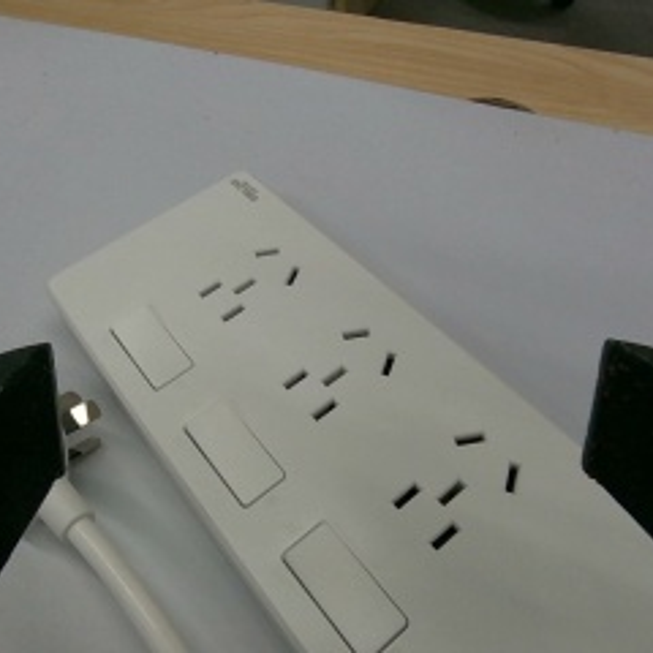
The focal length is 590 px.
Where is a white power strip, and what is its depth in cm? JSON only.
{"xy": [423, 534], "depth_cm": 13.9}
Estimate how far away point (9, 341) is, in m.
0.218
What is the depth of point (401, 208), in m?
0.238
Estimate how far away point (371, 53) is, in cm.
34.3
